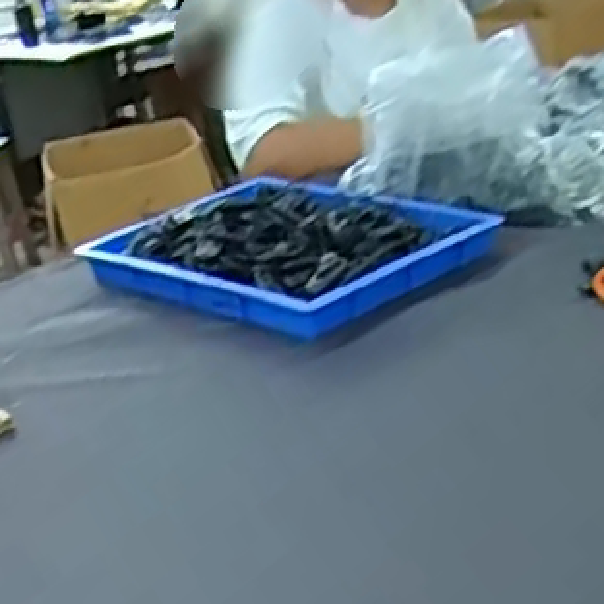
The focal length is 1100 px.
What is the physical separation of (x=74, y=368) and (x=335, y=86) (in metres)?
0.72

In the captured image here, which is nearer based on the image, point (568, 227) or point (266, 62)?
point (568, 227)

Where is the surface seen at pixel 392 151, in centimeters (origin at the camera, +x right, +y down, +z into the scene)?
(9.3, -15.6, 117.0)

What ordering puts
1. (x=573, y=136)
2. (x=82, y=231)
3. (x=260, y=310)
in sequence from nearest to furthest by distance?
(x=260, y=310)
(x=573, y=136)
(x=82, y=231)

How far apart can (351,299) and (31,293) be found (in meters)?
0.37

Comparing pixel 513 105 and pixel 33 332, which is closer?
pixel 33 332

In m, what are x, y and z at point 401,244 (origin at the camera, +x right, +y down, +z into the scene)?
(0.093, -0.053, 1.046)

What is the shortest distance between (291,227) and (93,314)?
0.21 metres

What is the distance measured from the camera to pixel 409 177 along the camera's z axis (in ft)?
3.78

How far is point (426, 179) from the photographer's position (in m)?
1.16

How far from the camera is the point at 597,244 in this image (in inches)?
41.83

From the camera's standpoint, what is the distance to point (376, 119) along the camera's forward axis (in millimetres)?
1187

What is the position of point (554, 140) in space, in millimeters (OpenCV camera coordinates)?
(273, -175, 1230)

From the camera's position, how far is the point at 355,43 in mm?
1545

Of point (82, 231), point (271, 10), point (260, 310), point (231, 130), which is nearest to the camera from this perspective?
point (260, 310)

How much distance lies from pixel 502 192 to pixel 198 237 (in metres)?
0.32

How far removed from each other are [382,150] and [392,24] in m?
0.46

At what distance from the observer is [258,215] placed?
1.09 meters

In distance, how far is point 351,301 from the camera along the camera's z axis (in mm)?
963

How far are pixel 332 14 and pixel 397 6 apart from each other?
94 mm

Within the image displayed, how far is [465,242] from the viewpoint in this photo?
3.541ft

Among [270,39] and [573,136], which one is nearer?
[573,136]

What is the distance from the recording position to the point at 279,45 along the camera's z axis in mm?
1645
